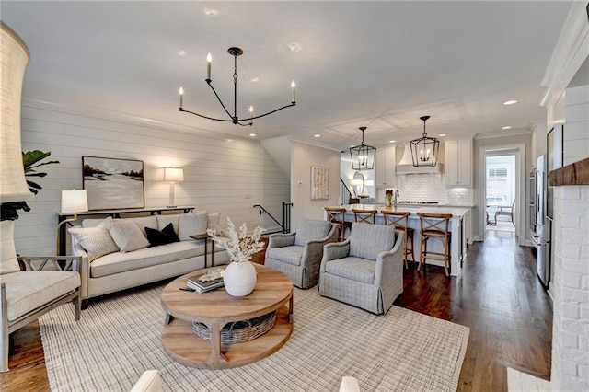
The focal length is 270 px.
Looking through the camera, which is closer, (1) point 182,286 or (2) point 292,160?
(1) point 182,286

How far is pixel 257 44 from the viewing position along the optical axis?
2.41 m

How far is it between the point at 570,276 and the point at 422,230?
298cm

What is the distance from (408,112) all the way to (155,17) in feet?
12.5

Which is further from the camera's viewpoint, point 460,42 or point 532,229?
point 532,229

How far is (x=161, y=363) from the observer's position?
6.59ft

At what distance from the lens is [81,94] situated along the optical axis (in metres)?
3.64

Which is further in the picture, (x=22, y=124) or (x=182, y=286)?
(x=22, y=124)

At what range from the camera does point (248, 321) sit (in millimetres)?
2227

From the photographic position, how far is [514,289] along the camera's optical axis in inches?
133

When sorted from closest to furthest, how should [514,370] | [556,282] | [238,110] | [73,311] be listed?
[556,282] < [514,370] < [73,311] < [238,110]

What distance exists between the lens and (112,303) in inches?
121

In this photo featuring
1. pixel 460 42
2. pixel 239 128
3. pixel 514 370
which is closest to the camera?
pixel 514 370

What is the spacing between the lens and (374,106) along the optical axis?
13.6 ft

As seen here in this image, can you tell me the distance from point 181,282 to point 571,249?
2.81 meters

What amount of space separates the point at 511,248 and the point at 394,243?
4.13m

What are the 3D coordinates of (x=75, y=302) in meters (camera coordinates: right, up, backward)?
(-2.19, -1.06, -2.66)

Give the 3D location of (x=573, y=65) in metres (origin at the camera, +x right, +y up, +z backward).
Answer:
(2.49, 1.16, -2.38)

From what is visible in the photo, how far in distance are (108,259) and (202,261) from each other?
1203mm

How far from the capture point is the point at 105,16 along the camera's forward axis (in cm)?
204

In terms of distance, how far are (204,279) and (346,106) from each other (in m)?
3.19

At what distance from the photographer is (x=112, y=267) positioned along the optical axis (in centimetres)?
309

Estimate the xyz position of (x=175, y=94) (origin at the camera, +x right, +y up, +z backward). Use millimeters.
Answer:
(-1642, 1401, -3670)
